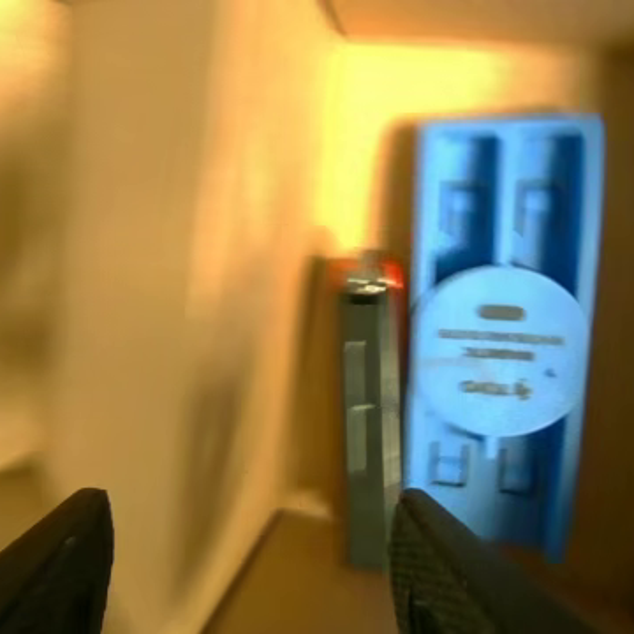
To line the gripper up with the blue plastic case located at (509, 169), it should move 0.082 m to the right and 0.036 m up.
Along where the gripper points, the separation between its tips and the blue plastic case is 0.108 m.
